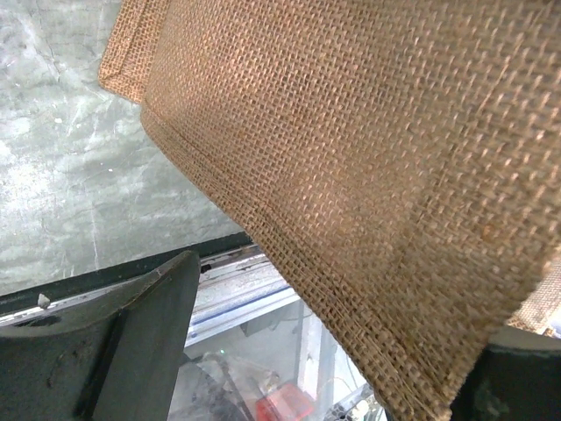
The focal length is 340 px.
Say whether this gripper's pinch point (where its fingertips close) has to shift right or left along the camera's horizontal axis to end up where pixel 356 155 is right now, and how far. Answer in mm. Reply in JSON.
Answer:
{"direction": "right", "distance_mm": 21}

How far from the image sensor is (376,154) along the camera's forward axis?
93mm

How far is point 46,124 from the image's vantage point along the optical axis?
0.21 m

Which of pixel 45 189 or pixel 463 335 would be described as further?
pixel 45 189

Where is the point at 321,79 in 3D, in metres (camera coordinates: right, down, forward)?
(0.013, -0.041, 0.105)

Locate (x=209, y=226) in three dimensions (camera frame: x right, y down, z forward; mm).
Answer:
(-64, 13, 314)

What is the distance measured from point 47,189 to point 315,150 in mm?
201

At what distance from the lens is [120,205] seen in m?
0.26

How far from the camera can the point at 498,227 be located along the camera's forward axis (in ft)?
0.23

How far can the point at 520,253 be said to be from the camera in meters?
0.07

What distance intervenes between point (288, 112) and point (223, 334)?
332mm

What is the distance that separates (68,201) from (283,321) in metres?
0.30

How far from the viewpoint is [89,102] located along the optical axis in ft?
0.71

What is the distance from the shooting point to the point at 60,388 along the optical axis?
0.199ft

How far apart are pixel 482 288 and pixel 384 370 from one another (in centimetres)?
3.2

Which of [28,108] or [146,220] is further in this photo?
[146,220]

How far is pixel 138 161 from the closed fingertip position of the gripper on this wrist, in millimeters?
156

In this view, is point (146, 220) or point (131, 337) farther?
point (146, 220)

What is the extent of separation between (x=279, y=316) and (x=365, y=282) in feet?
1.18

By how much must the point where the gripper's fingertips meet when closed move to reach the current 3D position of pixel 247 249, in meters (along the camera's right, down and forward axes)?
(-0.035, 0.020, 0.210)

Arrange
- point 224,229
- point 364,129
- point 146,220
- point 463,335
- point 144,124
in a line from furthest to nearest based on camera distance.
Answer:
point 224,229 > point 146,220 > point 144,124 > point 364,129 > point 463,335

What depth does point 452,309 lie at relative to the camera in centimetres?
7.3

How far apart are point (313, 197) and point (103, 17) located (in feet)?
0.61

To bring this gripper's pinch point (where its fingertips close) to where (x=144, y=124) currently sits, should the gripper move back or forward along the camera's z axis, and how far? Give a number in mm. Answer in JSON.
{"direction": "forward", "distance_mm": 49}

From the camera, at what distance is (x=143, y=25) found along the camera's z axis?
211 millimetres

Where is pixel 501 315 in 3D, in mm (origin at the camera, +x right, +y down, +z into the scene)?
(43, 20, 66)

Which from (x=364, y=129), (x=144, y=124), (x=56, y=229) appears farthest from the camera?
(x=56, y=229)
